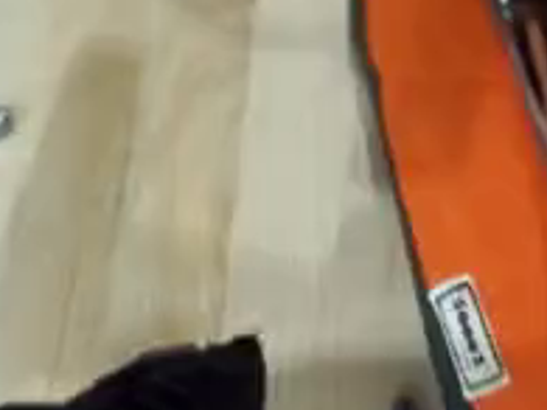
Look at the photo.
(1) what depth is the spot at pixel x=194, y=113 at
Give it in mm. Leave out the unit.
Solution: 410
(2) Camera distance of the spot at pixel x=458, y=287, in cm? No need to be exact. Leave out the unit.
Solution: 32
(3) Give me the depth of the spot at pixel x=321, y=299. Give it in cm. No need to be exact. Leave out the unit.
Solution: 38
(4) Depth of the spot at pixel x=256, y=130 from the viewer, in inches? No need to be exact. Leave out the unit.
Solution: 16
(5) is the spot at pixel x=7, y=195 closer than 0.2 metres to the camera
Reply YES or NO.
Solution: NO
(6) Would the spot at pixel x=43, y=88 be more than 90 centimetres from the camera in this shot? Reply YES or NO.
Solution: NO
